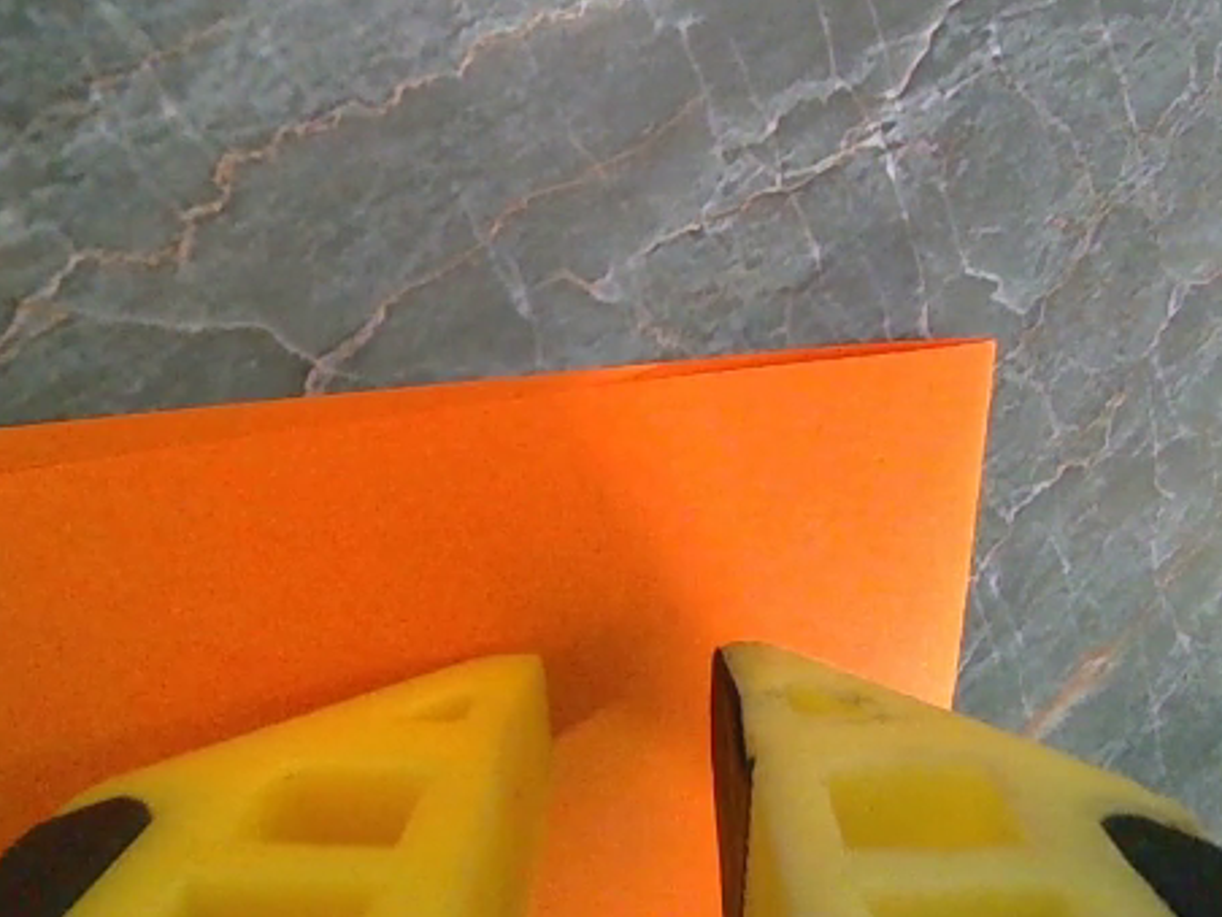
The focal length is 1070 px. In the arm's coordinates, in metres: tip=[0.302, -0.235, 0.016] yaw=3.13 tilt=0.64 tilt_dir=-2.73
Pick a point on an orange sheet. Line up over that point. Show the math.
Orange sheet: at (93, 618)
Where the gripper would land: (602, 692)
Offset right in the image ≈ -0.040 m
Offset up in the image ≈ 0.019 m
Image right, in the arm's axes = (cos(yaw), sin(yaw)) = (cos(3.13), sin(3.13)) = (-1.000, 0.012)
Image up, in the arm's axes = (-sin(yaw), cos(yaw)) = (-0.012, -1.000)
Move = offset right × image right + offset up × image up = -0.040 × (-1.000, 0.012) + 0.019 × (-0.012, -1.000) = (0.040, -0.019) m
Target = tip + move = (0.302, -0.235) + (0.040, -0.019) = (0.342, -0.254) m
Length of the move = √(0.040² + (-0.019)²) = 0.044 m
Lined up before moving (within 0.02 m)? 0.044 ≥ 0.02, so no
